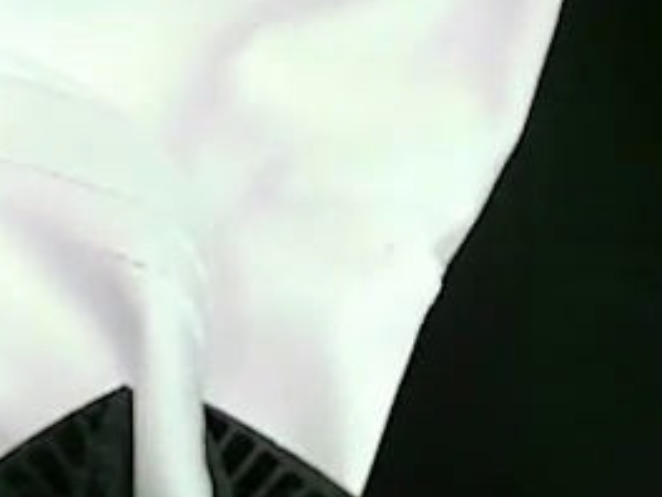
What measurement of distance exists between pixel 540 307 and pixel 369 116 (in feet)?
0.19

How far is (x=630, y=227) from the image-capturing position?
0.689 ft

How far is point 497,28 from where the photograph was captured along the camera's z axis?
0.583ft

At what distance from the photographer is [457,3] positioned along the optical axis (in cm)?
17.6

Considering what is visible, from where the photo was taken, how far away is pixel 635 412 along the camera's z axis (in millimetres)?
225

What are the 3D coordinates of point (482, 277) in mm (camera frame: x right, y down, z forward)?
(27, 5, 213)

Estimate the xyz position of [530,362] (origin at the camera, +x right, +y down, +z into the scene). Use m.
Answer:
(0.037, 0.021, 0.220)

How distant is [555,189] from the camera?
0.21m

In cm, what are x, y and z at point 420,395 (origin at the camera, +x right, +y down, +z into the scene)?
(1.7, 2.8, 22.1)

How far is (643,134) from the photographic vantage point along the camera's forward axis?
204 millimetres

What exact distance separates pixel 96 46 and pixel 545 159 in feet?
0.27

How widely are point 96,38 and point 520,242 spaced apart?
0.280 feet

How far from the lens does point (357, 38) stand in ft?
0.57

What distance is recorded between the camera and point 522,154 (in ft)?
0.67

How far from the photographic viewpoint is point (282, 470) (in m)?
0.12
